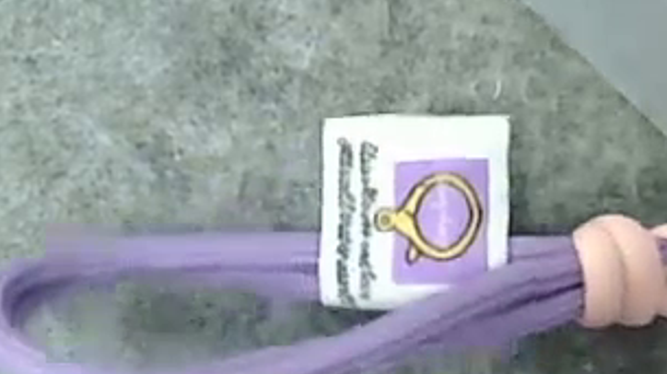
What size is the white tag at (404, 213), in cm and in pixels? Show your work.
Real size ~ 2.9 cm
Edges: (322, 213), (508, 213)
Apparent size = 508 - 322 = 186 px
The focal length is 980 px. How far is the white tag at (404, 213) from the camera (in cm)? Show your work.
Distance = focal length * real size / apparent size = 980 * 2.9 / 186 = 15.3 cm
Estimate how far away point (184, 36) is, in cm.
17.3
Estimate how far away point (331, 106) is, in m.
0.168
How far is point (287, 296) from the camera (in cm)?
16.0
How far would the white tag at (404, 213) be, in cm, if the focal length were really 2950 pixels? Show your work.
Distance = focal length * real size / apparent size = 2950 * 2.9 / 186 = 46.0 cm
